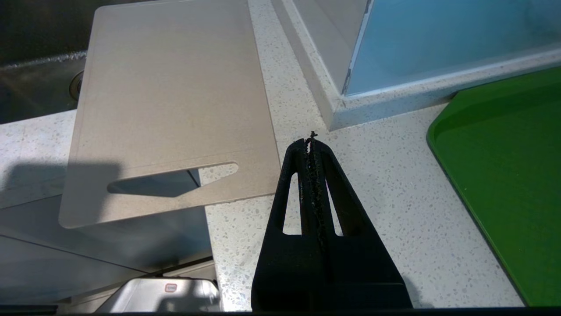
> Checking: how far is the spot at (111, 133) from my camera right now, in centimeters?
It's about 35.3 cm away.
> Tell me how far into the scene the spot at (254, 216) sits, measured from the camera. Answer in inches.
It's roughly 12.5 in from the lens.
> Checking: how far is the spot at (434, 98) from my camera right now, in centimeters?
Roughly 37.5 cm.
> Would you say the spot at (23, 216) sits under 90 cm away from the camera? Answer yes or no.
yes
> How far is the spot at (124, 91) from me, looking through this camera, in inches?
The spot at (124, 91) sits about 15.0 in away.
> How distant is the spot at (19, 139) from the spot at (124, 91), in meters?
That's roughly 0.142 m.
